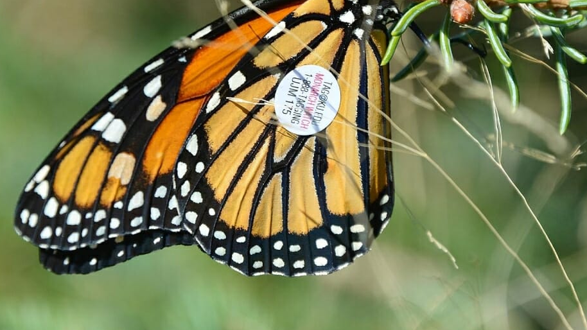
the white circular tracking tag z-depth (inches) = 4.6
